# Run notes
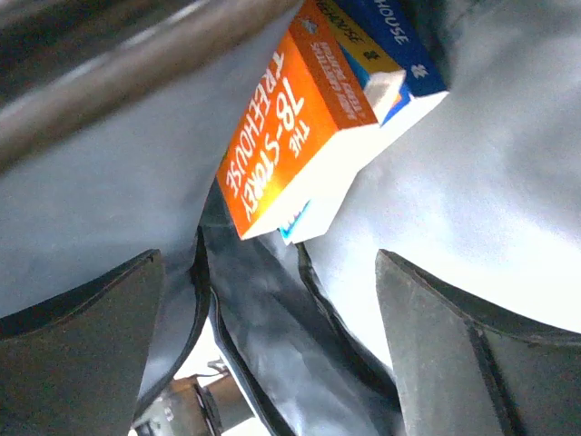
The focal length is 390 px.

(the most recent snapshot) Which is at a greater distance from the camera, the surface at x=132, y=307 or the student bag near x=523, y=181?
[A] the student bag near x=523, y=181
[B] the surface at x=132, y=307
[A]
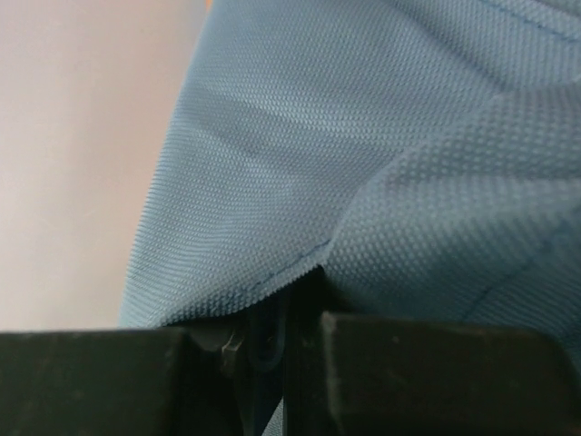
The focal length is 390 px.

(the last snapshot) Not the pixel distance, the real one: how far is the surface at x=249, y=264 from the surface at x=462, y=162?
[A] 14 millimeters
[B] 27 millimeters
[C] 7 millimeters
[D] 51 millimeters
[D]
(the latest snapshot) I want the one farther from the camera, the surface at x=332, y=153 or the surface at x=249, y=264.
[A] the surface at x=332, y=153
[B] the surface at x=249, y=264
[A]
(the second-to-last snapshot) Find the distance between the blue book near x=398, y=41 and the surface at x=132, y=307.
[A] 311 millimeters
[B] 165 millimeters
[B]
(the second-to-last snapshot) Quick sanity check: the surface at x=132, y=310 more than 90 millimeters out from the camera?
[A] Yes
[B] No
[A]
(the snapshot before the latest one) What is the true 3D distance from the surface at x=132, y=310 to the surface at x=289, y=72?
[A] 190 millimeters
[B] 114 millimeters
[B]
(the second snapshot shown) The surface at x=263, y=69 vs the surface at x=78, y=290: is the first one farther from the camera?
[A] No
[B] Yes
[A]
